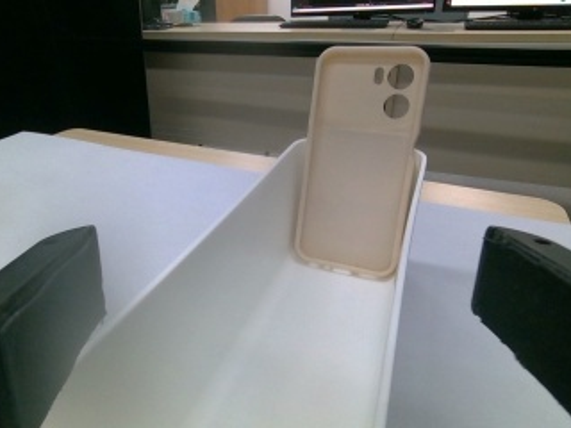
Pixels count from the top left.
So which is further, the bin located at column 248, row 339 or the case located at column 359, row 168? the case
Which has the larger depth value, pixel column 236, row 49 or pixel column 306, row 271? pixel column 236, row 49
What's the spatial distance between the bin located at column 248, row 339 and pixel column 200, row 357, in inches? 2.2 inches
